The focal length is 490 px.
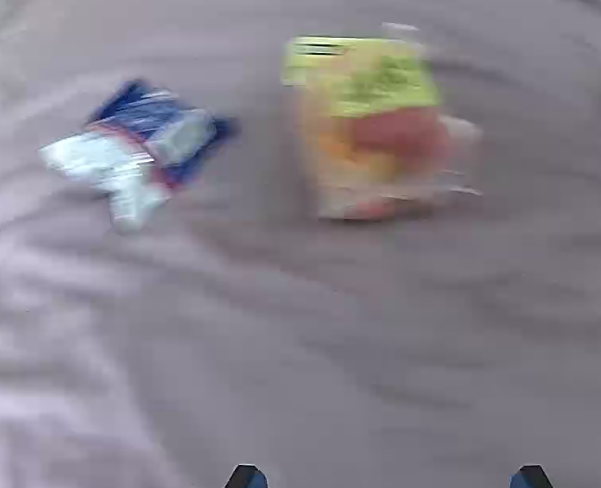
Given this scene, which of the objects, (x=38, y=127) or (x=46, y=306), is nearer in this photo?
(x=46, y=306)

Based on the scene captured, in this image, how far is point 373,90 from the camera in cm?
19.1

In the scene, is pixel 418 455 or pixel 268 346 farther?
pixel 268 346

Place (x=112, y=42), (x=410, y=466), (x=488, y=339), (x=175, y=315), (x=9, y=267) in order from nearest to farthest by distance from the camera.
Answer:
(x=410, y=466)
(x=488, y=339)
(x=175, y=315)
(x=9, y=267)
(x=112, y=42)

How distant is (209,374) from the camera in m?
0.195

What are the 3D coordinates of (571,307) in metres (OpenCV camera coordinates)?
(0.114, 0.024, 0.185)

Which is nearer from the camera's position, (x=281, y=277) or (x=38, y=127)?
(x=281, y=277)

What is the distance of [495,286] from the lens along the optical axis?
7.69 inches

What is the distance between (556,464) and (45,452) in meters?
0.218

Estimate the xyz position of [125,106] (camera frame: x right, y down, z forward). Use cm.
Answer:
(-10.0, -8.0, 25.8)

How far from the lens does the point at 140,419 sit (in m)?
0.190

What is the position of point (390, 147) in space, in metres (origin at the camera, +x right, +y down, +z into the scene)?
(0.035, -0.040, 0.193)

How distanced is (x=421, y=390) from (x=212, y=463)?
0.284 ft

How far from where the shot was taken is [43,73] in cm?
36.1

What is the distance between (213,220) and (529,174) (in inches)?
6.13

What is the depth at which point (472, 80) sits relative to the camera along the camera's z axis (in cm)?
26.5

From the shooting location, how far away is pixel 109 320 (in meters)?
0.218

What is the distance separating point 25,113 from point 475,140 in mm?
324

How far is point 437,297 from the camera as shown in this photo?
197 mm

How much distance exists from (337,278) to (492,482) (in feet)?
0.344

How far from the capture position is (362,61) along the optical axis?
0.637 ft

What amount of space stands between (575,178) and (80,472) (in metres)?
0.270

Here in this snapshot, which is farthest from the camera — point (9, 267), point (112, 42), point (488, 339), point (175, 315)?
point (112, 42)
